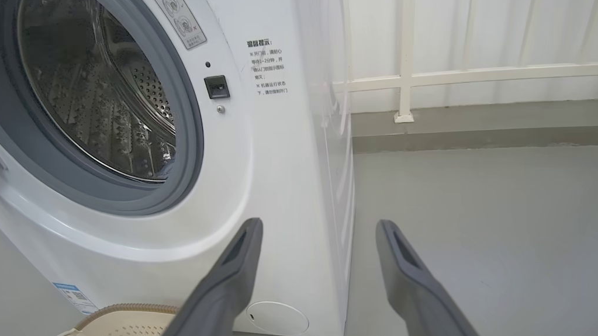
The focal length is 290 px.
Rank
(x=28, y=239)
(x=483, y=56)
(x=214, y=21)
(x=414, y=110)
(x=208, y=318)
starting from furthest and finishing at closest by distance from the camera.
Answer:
(x=414, y=110) → (x=483, y=56) → (x=28, y=239) → (x=214, y=21) → (x=208, y=318)

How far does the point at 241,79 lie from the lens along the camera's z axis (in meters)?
0.260

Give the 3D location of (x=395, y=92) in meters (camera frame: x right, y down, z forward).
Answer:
(0.352, -0.278, 1.042)

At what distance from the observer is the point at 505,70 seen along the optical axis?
947mm

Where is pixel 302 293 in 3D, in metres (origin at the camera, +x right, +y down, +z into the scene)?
(0.005, 0.182, 0.410)

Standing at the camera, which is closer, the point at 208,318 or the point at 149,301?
the point at 208,318

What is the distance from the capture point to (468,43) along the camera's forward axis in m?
0.933

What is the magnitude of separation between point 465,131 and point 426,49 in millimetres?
309

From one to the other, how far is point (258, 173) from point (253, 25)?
0.471ft

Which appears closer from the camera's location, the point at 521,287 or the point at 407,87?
the point at 521,287

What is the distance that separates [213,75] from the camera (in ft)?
0.922

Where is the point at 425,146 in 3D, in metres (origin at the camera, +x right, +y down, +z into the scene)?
(0.441, -0.075, 0.988)

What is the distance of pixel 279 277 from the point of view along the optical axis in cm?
39.8

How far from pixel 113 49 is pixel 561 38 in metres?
1.287

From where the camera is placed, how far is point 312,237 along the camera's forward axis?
345 mm

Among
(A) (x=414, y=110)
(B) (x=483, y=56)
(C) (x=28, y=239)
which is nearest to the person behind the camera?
(C) (x=28, y=239)

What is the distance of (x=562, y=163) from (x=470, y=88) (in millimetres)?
412

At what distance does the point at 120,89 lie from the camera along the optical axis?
25.02 inches

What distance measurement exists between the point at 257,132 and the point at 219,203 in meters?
0.133

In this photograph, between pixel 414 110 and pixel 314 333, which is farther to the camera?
pixel 414 110

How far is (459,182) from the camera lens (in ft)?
2.736

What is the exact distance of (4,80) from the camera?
37.6 centimetres

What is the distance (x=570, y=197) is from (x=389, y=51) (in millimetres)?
672
